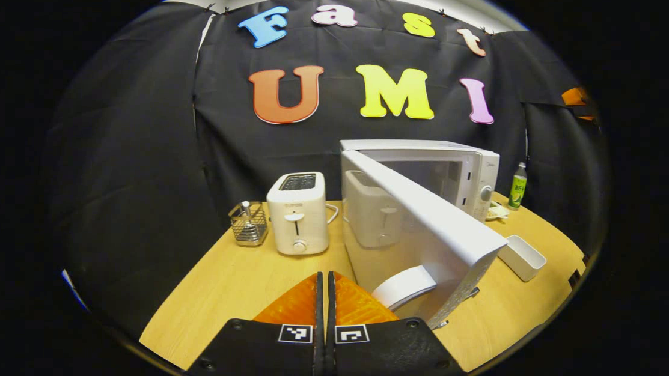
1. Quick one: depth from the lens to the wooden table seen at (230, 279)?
30.0 centimetres
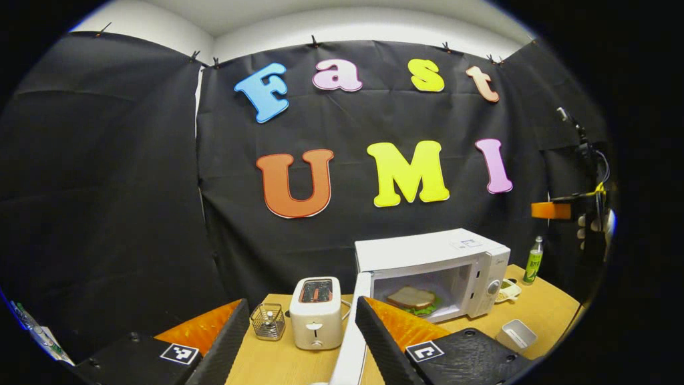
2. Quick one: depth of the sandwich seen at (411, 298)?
49.8 centimetres
